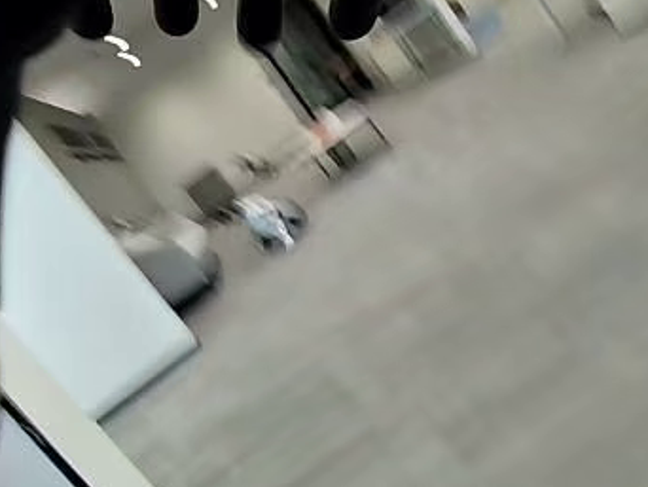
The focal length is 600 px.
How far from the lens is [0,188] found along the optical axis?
0.063 meters

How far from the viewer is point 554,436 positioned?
4.276 feet

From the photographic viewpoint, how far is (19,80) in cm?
6.0

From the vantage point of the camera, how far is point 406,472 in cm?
144.0

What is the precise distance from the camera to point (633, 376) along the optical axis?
1331 mm
